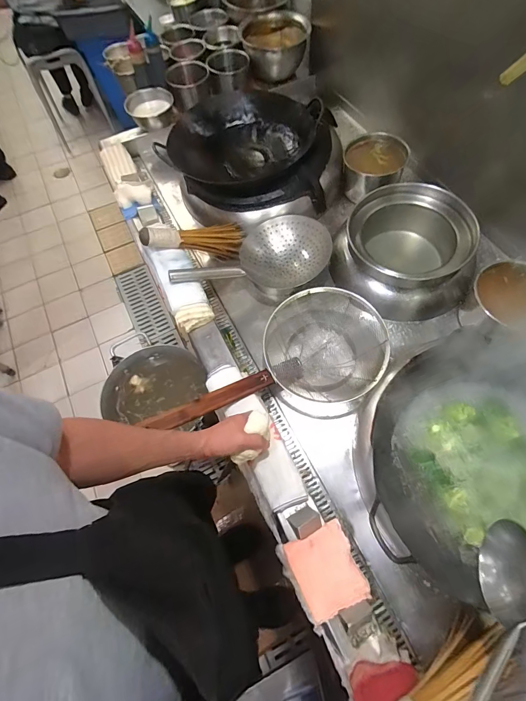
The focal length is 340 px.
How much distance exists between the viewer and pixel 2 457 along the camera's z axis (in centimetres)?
25.2

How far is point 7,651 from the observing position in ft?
0.643

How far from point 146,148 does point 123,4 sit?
3.644ft

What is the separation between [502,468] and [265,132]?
1148 mm

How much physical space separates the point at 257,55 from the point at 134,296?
1204mm

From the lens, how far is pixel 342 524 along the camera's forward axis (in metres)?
0.732

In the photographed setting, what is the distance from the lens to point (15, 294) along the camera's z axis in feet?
6.280

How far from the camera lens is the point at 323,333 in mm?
903

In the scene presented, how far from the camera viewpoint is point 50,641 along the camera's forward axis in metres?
0.217

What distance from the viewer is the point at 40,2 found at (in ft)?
5.902

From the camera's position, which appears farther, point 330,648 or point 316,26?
point 316,26

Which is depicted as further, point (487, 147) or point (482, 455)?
point (487, 147)

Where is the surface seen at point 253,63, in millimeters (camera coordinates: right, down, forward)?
(-34, -1015, 1216)

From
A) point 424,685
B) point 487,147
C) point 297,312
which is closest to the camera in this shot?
point 424,685

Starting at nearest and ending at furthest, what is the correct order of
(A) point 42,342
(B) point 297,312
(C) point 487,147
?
1. (B) point 297,312
2. (C) point 487,147
3. (A) point 42,342

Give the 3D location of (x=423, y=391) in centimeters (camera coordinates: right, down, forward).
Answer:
(34.0, 8.7, 72.8)

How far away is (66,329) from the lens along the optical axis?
1810 mm

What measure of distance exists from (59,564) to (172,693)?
0.616 feet

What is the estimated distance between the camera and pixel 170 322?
71.92 inches

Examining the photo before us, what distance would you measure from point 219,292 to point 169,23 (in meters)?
1.285

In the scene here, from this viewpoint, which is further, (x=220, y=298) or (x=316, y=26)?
(x=316, y=26)

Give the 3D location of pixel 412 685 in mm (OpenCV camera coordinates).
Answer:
(241, 543, 556)

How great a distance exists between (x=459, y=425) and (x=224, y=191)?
33.69 inches
